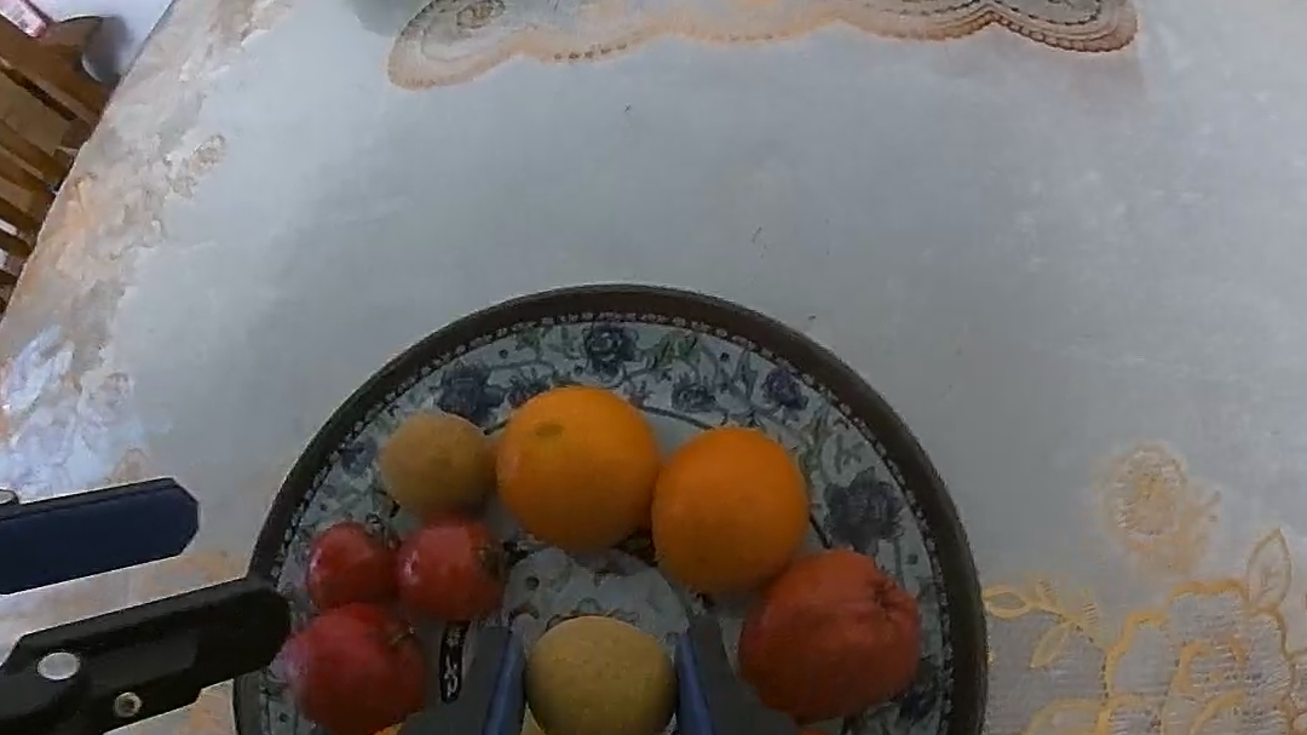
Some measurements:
the tomato at (452, 566) range from camera ... 16.1cm
the tomato at (452, 566) grip opening ... 2.5cm
